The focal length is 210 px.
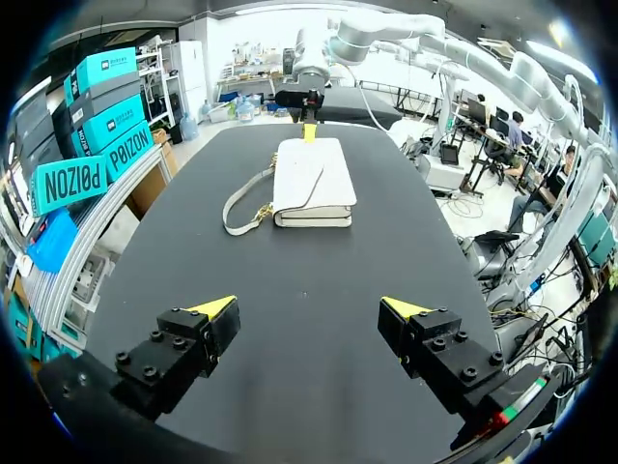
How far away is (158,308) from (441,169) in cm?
208.2

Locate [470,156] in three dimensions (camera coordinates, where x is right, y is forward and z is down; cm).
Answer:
(286.1, 258.3, -131.4)

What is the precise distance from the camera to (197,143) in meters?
2.716

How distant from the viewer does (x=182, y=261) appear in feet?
0.997

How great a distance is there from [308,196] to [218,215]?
191 millimetres

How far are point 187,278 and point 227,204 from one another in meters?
0.176

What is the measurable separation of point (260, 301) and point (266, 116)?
3.986 meters

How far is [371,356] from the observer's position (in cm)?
21.1

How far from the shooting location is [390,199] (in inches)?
16.75

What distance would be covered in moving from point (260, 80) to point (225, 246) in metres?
4.537

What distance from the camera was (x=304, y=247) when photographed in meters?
0.331

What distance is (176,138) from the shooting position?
2.790 metres

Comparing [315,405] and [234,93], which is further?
[234,93]

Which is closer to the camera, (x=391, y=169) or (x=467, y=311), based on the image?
(x=467, y=311)

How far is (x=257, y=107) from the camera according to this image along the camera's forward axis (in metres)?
3.476

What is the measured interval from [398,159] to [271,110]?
12.681ft

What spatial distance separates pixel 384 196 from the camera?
16.99 inches

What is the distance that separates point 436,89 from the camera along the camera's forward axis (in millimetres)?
3219

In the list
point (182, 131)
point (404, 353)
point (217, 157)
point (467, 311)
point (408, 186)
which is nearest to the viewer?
point (404, 353)

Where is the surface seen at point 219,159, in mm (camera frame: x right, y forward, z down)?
(-272, 559, -216)

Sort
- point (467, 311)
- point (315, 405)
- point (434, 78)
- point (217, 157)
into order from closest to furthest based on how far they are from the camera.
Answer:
point (315, 405) → point (467, 311) → point (217, 157) → point (434, 78)

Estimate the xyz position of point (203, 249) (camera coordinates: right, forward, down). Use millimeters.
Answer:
(-184, 323, 34)

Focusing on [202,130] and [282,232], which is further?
[202,130]
